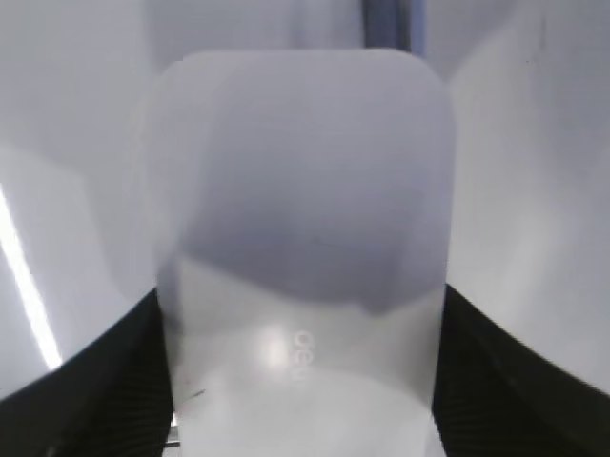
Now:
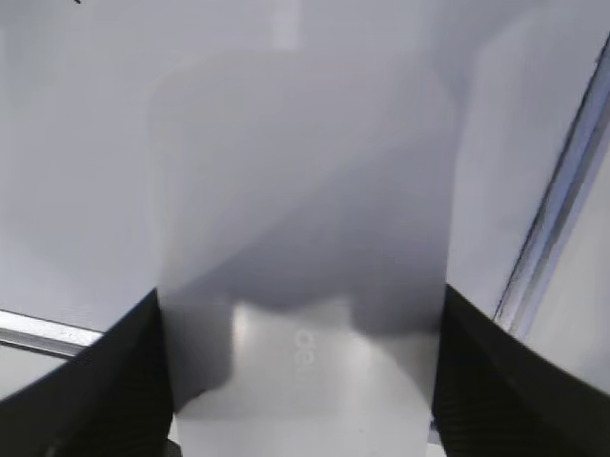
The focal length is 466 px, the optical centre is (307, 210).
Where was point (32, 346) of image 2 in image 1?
out of view
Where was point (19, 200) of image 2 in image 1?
out of view
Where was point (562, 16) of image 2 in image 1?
out of view
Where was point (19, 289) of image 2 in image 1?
out of view
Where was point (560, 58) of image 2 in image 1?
out of view
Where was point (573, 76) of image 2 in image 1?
out of view
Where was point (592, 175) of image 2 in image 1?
[442, 13]
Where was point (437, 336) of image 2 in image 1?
on the gripper
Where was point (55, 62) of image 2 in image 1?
out of view
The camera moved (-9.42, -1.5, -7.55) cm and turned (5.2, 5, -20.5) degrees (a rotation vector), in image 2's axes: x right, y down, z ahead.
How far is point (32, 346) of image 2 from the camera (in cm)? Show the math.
Match in image 1: out of view, so can't triangulate
Depth by eye ≈ 25.5 cm
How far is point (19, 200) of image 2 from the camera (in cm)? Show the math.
Match in image 1: out of view, so can't triangulate
Depth by eye ≈ 23.2 cm
